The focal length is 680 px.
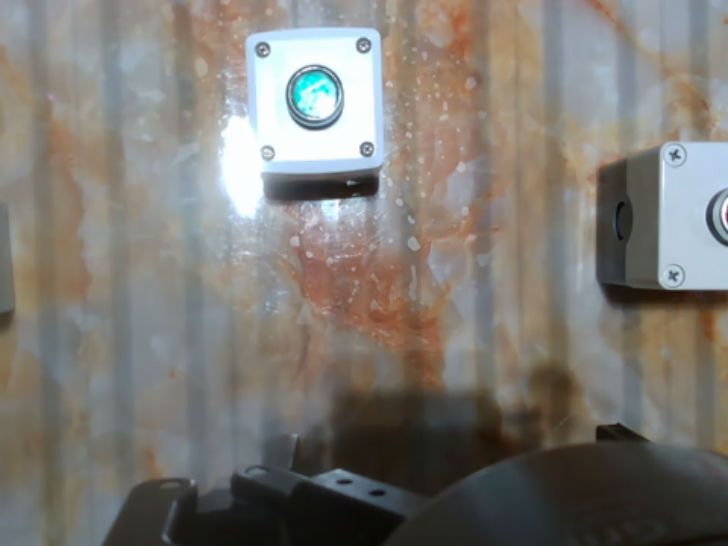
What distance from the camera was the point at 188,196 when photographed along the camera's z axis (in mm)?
424

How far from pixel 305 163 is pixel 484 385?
18.5 centimetres

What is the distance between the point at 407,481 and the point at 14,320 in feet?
0.87

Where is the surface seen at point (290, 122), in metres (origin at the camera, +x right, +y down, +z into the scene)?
(-0.038, -0.078, 0.352)

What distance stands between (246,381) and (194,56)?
0.20 m

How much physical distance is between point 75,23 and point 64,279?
15.9 centimetres

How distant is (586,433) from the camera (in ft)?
1.44

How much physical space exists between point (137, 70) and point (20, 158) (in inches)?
3.59

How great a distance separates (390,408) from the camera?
43.3 centimetres

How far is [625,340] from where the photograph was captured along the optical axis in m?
0.44

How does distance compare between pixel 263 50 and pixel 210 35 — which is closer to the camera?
pixel 263 50

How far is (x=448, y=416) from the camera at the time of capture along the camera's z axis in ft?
1.43

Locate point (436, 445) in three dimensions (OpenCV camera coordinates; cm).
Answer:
(4.5, 10.8, 43.5)

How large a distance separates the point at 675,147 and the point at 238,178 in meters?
0.24

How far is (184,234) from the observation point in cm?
42.4

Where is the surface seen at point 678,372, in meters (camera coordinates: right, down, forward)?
(0.196, 0.062, 0.442)

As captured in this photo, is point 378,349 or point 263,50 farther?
point 378,349

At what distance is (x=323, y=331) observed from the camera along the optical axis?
1.410ft

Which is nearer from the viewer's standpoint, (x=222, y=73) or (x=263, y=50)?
(x=263, y=50)

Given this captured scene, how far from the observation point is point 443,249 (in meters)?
0.43

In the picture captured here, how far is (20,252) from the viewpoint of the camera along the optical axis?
419mm
